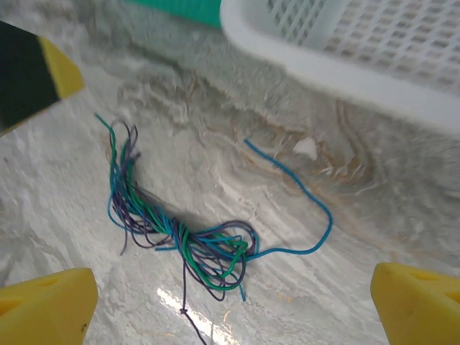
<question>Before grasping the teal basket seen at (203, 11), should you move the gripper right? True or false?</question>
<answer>false</answer>
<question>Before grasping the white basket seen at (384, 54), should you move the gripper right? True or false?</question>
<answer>true</answer>
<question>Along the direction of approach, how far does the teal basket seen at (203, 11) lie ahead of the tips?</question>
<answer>around 23.5 cm</answer>
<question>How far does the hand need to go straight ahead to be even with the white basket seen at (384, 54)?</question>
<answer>around 18.7 cm</answer>
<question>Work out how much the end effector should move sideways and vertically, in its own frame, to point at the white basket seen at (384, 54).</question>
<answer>13.0 cm to the right, then 6.2 cm up</answer>
